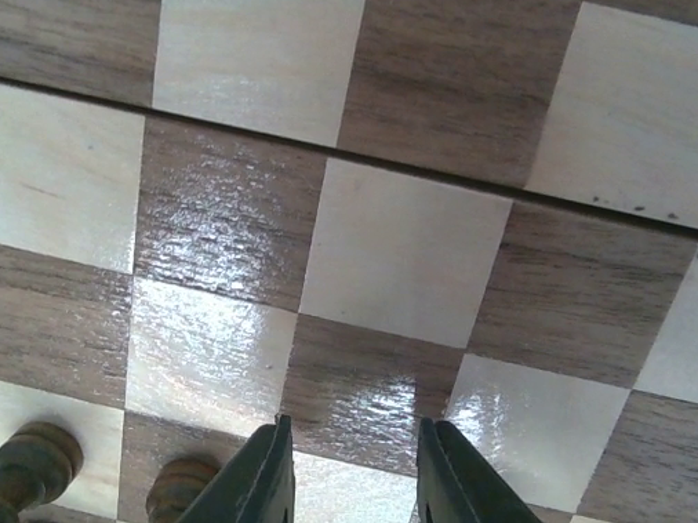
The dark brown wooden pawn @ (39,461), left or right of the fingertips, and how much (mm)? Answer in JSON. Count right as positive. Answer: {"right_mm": -61}
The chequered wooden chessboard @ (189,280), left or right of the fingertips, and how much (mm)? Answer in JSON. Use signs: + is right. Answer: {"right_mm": -30}
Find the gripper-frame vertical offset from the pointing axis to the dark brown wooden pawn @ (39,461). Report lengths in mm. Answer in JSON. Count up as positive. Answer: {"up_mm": -9}
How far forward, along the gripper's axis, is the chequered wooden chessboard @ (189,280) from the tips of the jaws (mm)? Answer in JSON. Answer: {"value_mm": 14}
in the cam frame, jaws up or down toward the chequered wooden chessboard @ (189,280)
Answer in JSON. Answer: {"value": "up"}
